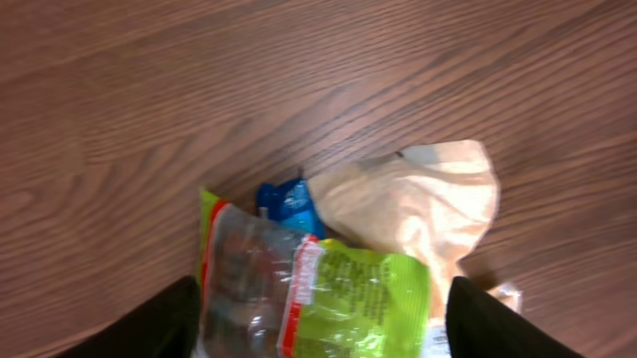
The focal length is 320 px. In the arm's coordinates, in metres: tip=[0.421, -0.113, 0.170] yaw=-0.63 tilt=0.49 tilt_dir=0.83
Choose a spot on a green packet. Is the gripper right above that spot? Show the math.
Green packet: pixel (309, 297)
Going straight down, the gripper lands at: (307, 236)
Error right in the picture ≈ 0.002 m
Error up in the picture ≈ -0.040 m
Picture right, in the arm's axes = (cos(yaw), sin(yaw)) = (cos(-0.63), sin(-0.63)) = (0.808, -0.589)
Picture up, in the arm's axes = (-sin(yaw), cos(yaw)) = (0.589, 0.808)
Move = error right · picture right + error up · picture up = 0.002 · (0.808, -0.589) + (-0.040) · (0.589, 0.808) = (-0.022, -0.033) m
Goal = tip + move = (0.421, -0.113) + (-0.022, -0.033) = (0.399, -0.146) m
Length of the move = √((-0.022)² + (-0.033)²) = 0.040 m
Lined up (within 0.02 m)? 0.040 ≥ 0.02, so no
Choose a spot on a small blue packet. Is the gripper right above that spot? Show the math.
Small blue packet: pixel (284, 200)
Going straight down, the gripper lands at: (307, 236)
Error right in the picture ≈ -0.016 m
Error up in the picture ≈ 0.023 m
Picture right, in the arm's axes = (cos(yaw), sin(yaw)) = (cos(-0.63), sin(-0.63)) = (0.808, -0.589)
Picture up, in the arm's axes = (-sin(yaw), cos(yaw)) = (0.589, 0.808)
Move = error right · picture right + error up · picture up = -0.016 · (0.808, -0.589) + 0.023 · (0.589, 0.808) = (0.001, 0.028) m
Goal = tip + move = (0.421, -0.113) + (0.001, 0.028) = (0.422, -0.085) m
Length of the move = √(0.001² + 0.028²) = 0.028 m
Lined up (within 0.02 m)? 0.028 ≥ 0.02, so no
